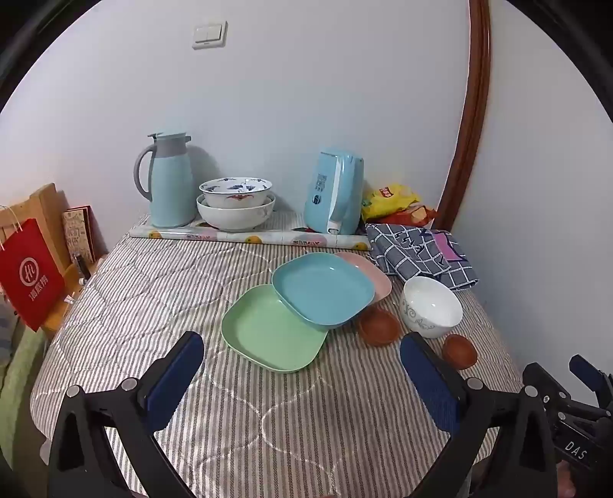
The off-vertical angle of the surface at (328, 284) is 81°.
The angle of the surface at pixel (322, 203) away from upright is 9°.
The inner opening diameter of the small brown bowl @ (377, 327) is 2.4 inches.
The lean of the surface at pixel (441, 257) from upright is 65°.
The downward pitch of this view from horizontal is 33°.
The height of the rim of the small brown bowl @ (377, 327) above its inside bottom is 0.7 inches.
